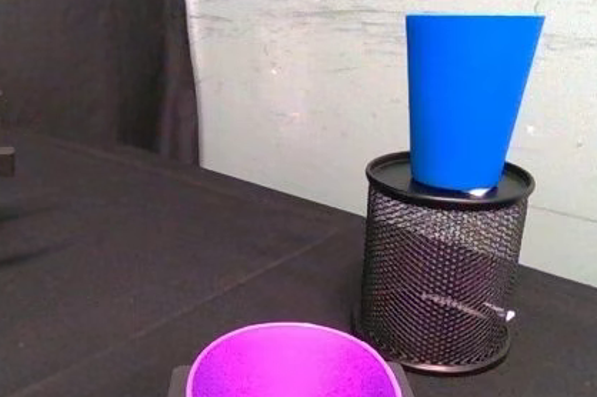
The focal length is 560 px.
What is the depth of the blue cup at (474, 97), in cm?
26.6
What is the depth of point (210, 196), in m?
0.559
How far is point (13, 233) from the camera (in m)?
0.477
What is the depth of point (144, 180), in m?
0.611
